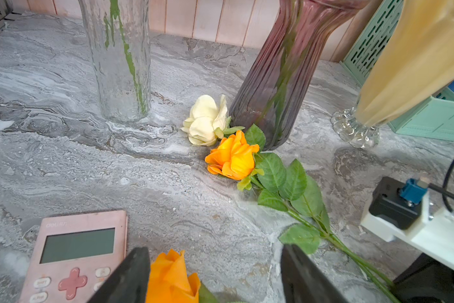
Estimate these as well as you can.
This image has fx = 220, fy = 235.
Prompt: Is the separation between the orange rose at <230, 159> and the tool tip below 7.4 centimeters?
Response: no

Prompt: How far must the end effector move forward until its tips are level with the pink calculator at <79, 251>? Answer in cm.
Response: 7.0

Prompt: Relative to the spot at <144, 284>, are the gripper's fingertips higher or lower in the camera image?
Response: higher

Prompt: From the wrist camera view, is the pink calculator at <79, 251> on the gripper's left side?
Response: yes

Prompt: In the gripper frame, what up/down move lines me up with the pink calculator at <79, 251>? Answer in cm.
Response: down: 9.7

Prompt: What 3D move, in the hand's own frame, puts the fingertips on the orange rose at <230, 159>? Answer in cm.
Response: right: 1.9; down: 6.4; forward: 16.1

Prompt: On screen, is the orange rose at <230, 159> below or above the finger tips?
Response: above

